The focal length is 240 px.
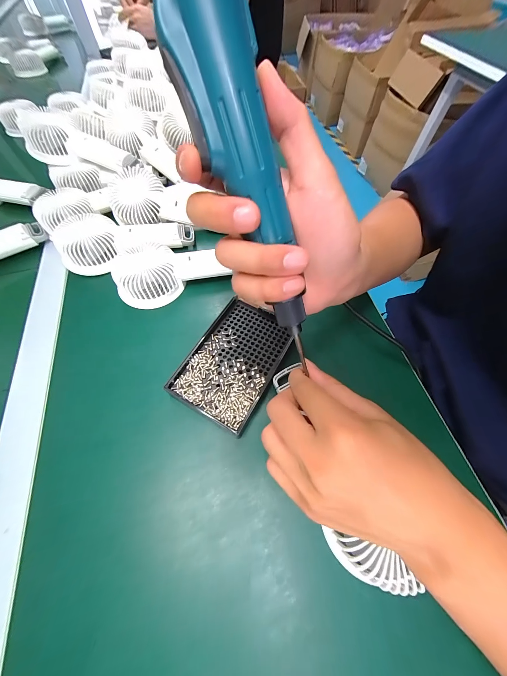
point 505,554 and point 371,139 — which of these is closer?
point 505,554

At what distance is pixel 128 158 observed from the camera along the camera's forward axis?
383mm

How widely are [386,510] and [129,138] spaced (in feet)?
1.85

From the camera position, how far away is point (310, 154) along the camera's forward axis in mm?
131

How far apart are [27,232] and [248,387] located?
39.2 cm

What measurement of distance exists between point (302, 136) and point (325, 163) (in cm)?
1.8

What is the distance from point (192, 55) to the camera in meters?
0.11

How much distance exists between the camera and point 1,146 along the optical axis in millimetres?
852

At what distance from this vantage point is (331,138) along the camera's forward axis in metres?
1.89

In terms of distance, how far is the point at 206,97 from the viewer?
113 mm

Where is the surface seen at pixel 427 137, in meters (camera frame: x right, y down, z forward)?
(0.730, -0.841, 0.995)

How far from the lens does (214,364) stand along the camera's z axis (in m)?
0.26

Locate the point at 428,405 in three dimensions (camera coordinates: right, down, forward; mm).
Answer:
(187, 73, 255)

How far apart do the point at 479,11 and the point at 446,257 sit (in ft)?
6.91

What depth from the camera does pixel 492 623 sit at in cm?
12.3

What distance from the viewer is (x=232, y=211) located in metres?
0.13

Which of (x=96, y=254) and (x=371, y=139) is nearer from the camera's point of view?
(x=96, y=254)

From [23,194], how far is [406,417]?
63.9 cm

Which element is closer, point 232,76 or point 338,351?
point 232,76

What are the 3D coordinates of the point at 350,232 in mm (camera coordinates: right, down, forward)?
(58, -64, 143)

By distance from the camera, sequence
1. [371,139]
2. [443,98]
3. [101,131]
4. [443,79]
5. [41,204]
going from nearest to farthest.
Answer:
1. [41,204]
2. [101,131]
3. [443,98]
4. [443,79]
5. [371,139]

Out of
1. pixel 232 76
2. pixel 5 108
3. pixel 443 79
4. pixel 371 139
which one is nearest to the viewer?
pixel 232 76

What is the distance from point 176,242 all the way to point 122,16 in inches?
40.21
